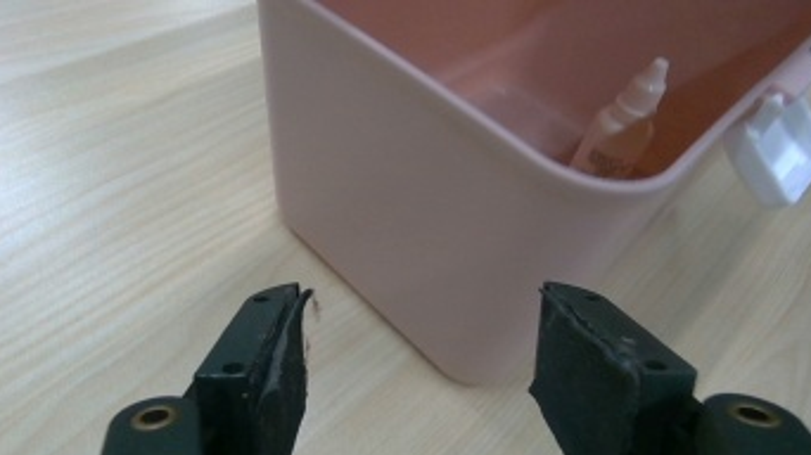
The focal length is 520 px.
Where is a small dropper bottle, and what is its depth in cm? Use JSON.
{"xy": [620, 112], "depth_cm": 25.5}
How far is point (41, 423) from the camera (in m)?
0.196
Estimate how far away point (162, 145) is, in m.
0.293
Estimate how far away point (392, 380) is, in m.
0.225
